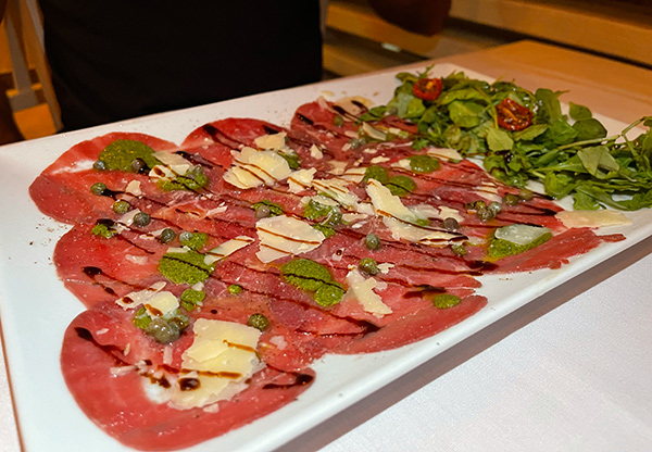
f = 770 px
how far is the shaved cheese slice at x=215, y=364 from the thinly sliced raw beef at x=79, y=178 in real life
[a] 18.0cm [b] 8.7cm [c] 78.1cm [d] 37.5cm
[a]

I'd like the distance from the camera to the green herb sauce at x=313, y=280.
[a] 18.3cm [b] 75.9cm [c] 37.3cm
[c]

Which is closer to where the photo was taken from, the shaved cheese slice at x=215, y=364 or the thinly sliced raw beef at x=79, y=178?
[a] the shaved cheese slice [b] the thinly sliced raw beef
[a]

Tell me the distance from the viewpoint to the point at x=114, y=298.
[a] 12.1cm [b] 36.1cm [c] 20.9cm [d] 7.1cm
[b]

